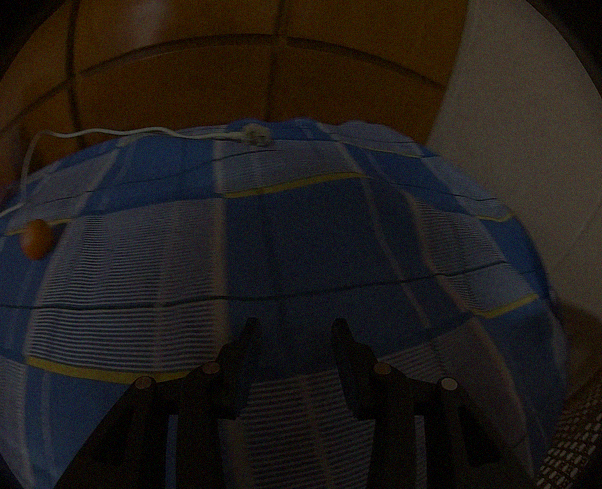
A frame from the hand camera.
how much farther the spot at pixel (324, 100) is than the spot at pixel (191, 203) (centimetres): 15.6
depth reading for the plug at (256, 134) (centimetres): 25.0
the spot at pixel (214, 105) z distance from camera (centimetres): 30.2
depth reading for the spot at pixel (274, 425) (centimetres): 9.0
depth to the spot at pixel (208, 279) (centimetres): 13.9
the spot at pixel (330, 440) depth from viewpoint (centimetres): 8.7
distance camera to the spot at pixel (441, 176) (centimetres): 31.2
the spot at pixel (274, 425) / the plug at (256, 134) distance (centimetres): 28.7
